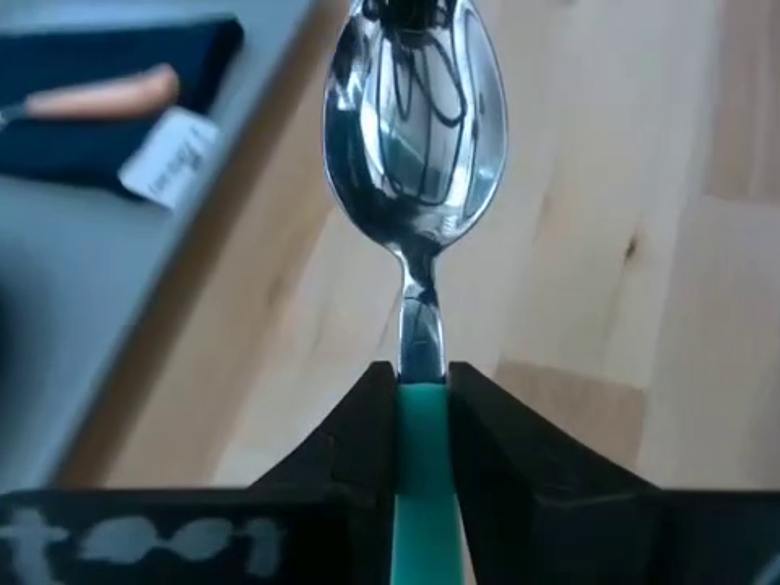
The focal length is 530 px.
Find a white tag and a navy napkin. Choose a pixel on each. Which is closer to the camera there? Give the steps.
White tag: pixel (160, 173), depth ≈ 25.3 cm
Navy napkin: pixel (73, 153), depth ≈ 28.3 cm
Comparison: 25.3 < 28.3
Answer: white tag
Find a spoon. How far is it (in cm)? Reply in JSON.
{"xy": [413, 86], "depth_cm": 10.4}
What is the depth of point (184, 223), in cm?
22.3
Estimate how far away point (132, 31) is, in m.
0.326
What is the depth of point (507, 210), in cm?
20.4
